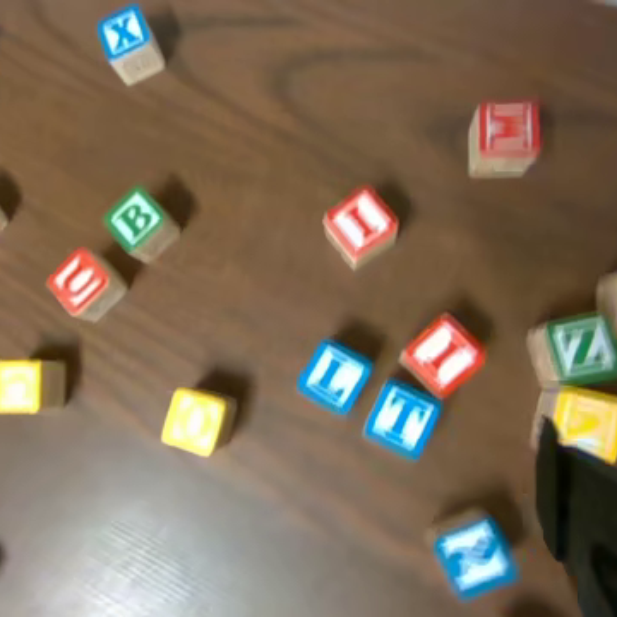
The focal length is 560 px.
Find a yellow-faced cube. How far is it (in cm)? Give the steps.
Location: (201, 410)
Edges: (169, 413), (228, 431)
Apparent span = sqrt((228 - 169)^2 + (431 - 413)^2) = 62 px
True span ≈ 3.4 cm
Depth = focal length * true span / apparent span = 560 * 3.4 / 62 = 30.7 cm
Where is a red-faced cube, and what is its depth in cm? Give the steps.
Location: (444, 353)
Edges: (420, 380), (467, 333)
Apparent span = sqrt((467 - 420)^2 + (380 - 333)^2) = 66 px
True span ≈ 3.4 cm
Depth = focal length * true span / apparent span = 560 * 3.4 / 66 = 28.8 cm
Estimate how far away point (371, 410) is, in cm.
31.5
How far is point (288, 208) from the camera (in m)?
0.34
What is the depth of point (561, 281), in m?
0.30
